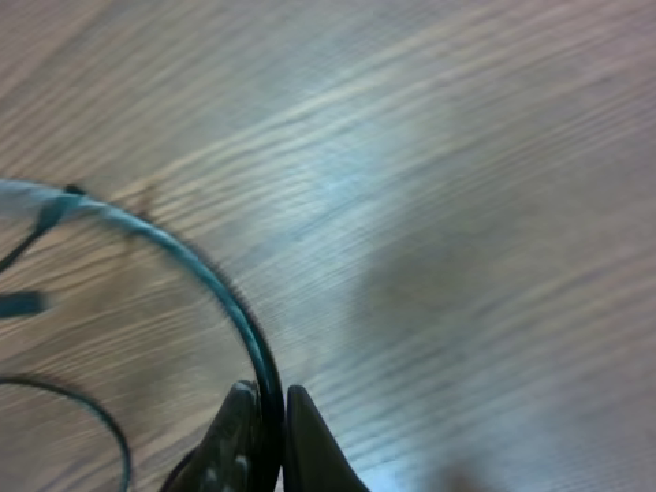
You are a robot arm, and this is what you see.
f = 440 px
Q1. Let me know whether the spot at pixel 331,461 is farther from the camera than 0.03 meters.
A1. yes

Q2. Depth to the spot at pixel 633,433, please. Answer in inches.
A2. approximately 11.1 inches

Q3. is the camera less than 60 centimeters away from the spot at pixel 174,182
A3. yes

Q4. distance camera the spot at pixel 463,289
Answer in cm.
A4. approximately 28.2 centimeters

